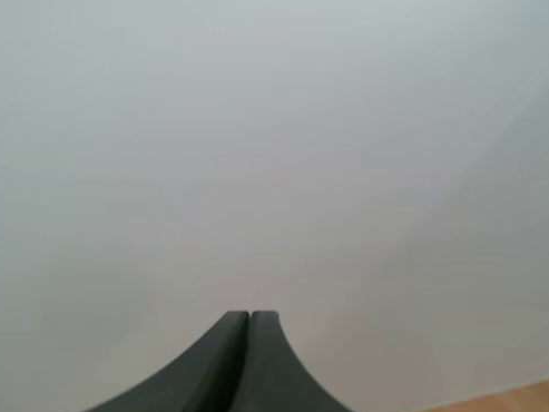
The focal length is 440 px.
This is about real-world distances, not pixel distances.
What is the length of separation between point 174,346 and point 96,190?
221 mm

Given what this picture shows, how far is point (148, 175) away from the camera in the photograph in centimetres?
52.9

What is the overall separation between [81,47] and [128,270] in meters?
0.263

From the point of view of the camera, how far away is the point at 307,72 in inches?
20.53

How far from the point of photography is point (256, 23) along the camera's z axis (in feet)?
1.665

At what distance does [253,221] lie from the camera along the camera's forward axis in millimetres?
548

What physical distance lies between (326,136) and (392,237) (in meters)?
0.159

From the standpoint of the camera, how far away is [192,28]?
50.3 cm

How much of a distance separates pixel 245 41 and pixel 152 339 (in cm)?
38.8

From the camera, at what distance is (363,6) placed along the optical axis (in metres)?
0.514

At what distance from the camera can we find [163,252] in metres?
0.546

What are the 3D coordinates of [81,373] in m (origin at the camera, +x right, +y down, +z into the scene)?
(-0.249, 0.217, 0.565)

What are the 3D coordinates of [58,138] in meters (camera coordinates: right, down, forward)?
(-0.247, -0.077, 0.511)

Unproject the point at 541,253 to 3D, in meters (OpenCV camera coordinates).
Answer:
(0.374, 0.066, 0.584)

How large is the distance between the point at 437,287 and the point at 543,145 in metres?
0.237

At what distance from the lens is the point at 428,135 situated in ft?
1.792

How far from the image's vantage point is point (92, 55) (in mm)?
496

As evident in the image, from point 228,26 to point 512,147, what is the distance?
0.392m
